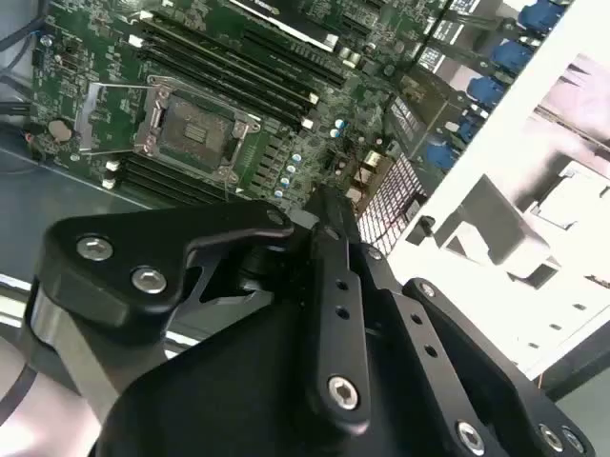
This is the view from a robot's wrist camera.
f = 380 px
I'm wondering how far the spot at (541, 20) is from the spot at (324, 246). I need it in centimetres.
15.6 cm
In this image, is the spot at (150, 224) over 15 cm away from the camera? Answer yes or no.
no
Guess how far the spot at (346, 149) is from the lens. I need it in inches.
13.5 in
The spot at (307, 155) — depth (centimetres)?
35.3 cm
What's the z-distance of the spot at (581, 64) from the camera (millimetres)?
297 mm
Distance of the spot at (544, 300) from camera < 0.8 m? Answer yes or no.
yes
